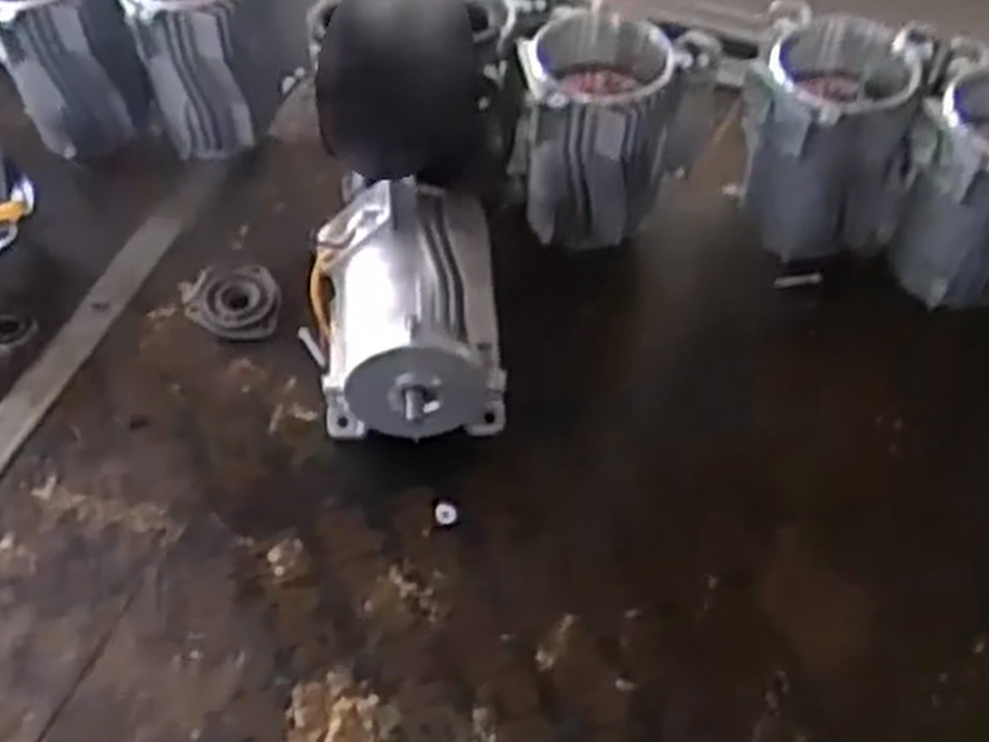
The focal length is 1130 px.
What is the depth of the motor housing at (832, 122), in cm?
79.9
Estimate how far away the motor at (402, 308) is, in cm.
74.6
